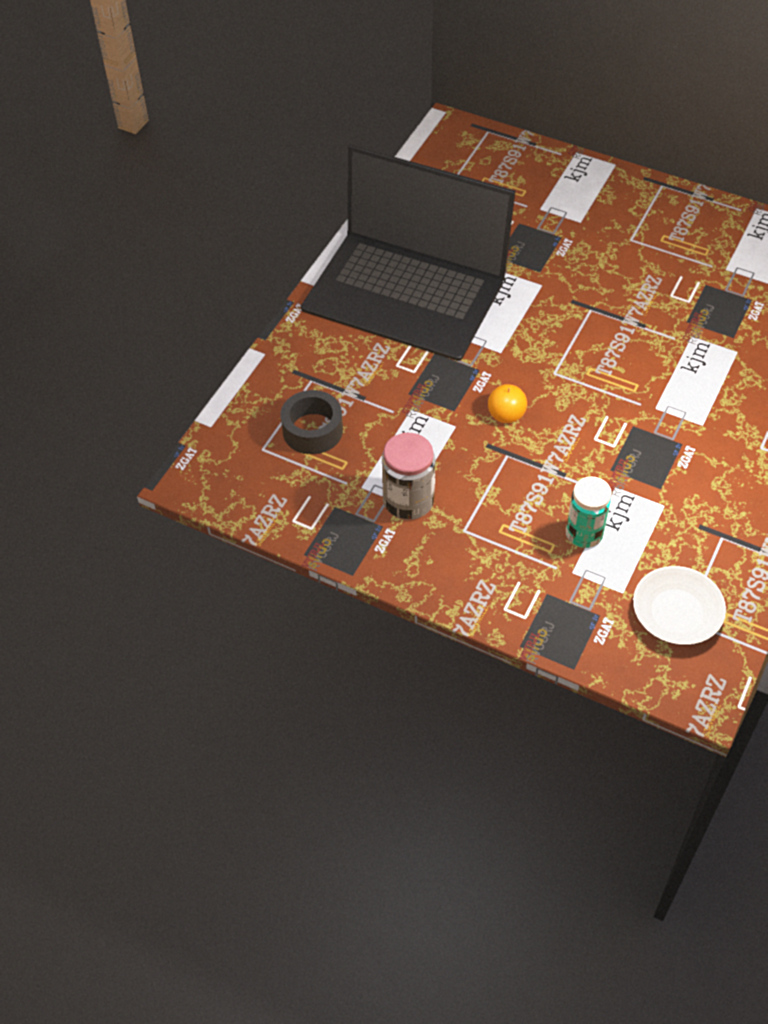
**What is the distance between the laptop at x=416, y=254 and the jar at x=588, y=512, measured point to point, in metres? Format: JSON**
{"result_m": 0.74}

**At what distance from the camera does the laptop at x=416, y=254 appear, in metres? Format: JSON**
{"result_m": 2.59}

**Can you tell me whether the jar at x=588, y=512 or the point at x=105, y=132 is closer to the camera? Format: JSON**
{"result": "jar at x=588, y=512"}

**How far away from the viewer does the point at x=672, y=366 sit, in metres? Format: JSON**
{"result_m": 2.43}

